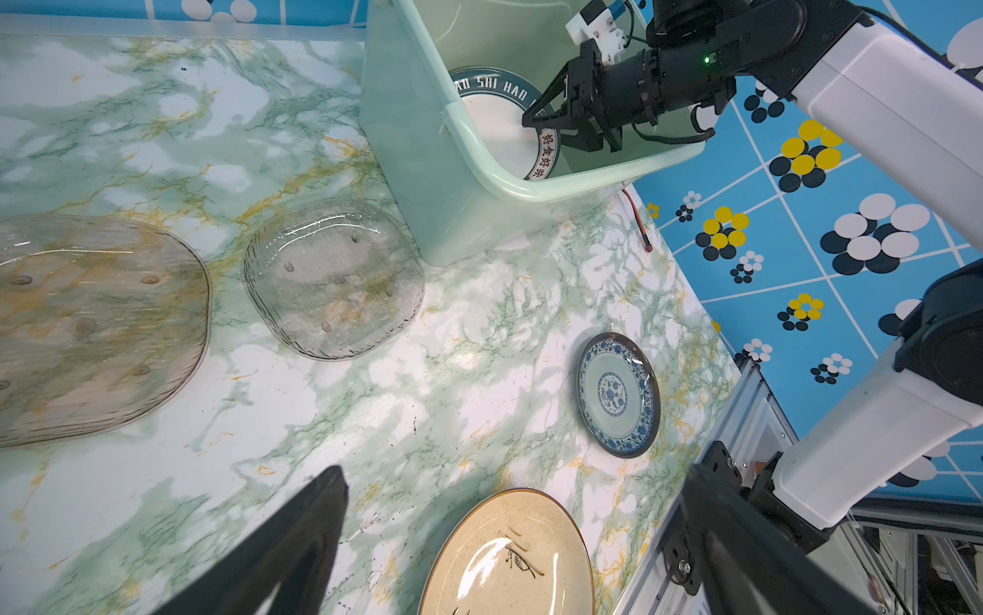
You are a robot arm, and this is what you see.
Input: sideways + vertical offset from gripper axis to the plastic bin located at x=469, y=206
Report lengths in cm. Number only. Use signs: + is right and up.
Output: -3.1, 1.9
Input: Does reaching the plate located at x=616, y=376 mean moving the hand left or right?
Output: right
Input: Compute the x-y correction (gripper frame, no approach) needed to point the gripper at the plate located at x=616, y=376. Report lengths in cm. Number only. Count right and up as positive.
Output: 15.5, -23.8
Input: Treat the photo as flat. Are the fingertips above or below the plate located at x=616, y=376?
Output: below
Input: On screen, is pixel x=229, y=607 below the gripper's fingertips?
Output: yes
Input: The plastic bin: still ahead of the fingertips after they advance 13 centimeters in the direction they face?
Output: yes
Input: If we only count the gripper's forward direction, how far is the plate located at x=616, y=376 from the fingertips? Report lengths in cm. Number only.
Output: 32.3
